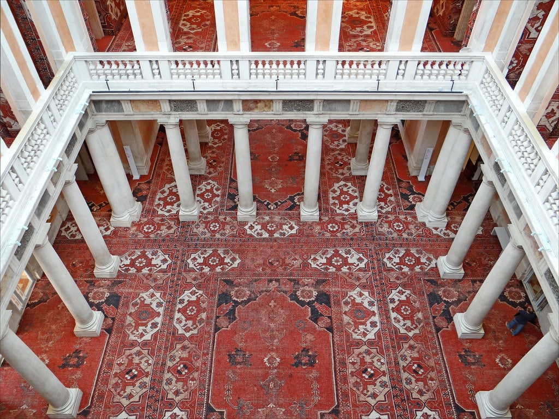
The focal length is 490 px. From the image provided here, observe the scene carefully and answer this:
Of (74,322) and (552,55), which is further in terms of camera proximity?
(74,322)

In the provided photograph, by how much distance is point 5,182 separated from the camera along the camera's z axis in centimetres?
660

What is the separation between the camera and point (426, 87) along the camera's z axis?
942 centimetres

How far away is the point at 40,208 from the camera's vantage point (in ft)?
24.8

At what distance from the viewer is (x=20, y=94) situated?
7547 millimetres

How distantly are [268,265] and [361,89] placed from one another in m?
4.36

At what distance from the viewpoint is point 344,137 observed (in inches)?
566

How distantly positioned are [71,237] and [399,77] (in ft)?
27.1

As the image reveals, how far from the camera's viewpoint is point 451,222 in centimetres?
1191

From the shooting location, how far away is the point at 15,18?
8.26m

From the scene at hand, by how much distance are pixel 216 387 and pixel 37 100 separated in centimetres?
591

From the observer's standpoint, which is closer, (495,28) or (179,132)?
(495,28)

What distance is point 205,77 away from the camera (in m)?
9.37

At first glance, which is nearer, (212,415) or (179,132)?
(212,415)

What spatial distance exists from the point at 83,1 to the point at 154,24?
4.15m

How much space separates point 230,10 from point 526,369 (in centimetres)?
773

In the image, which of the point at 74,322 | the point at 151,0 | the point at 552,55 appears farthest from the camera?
the point at 74,322

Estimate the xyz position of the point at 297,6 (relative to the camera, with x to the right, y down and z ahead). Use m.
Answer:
(0.62, -6.89, 16.62)

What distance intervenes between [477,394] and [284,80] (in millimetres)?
6837

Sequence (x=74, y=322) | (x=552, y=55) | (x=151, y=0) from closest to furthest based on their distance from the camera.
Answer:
(x=552, y=55) < (x=151, y=0) < (x=74, y=322)

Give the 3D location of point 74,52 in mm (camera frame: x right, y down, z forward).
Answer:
(-3791, -2903, 9070)

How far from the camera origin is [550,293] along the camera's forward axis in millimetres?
6688

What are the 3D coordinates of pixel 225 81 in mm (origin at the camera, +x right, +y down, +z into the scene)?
(-1032, -2468, 9414)
